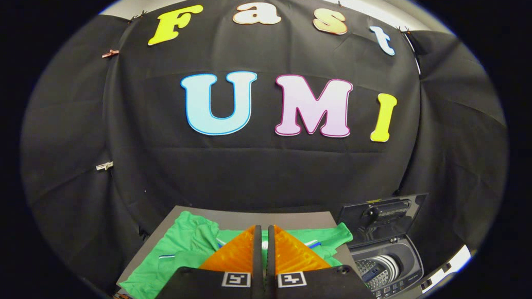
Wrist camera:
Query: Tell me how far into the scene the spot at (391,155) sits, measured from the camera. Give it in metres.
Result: Roughly 0.804 m from the viewpoint.
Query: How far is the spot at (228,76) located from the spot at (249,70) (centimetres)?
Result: ~9.3 cm
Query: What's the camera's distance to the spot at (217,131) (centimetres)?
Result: That's 71.6 cm.
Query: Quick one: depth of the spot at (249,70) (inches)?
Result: That's 25.6 in.
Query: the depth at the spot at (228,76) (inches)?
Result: 25.5 in.
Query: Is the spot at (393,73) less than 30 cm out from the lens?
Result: No.
